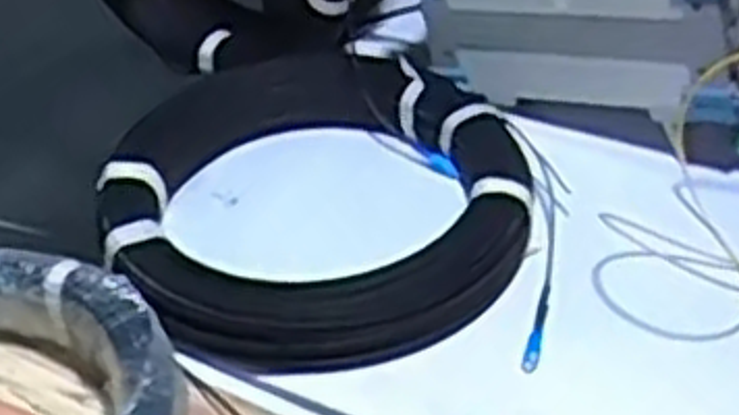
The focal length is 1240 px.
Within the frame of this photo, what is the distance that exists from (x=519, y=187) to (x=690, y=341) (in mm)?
168

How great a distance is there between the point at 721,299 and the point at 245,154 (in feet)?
1.331

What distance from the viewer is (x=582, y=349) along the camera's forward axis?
857mm

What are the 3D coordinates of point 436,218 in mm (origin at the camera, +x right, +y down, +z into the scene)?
(55, 9, 1014)

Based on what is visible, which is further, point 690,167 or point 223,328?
point 690,167

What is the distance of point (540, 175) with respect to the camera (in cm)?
99.1

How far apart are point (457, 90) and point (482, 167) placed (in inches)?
3.20

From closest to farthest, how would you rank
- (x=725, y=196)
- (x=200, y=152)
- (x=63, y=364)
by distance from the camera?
(x=63, y=364) < (x=725, y=196) < (x=200, y=152)

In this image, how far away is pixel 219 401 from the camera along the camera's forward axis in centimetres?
80.9

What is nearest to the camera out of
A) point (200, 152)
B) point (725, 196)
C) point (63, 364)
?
point (63, 364)

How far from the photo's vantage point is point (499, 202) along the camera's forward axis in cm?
91.8

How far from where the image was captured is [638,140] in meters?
1.039

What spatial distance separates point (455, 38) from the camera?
3.526ft

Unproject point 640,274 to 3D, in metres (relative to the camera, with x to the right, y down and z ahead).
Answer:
(0.198, 0.049, 0.905)

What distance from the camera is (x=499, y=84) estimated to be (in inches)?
42.45

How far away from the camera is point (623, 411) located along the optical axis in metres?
0.825

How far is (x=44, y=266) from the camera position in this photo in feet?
2.742

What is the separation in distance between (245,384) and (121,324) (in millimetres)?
98

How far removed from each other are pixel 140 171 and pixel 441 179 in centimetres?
24.3

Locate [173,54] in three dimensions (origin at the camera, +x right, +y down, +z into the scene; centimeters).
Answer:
(-19.6, -15.2, 124.8)

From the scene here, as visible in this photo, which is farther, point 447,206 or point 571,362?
point 447,206

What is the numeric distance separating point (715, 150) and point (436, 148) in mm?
228

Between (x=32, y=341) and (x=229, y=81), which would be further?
(x=229, y=81)
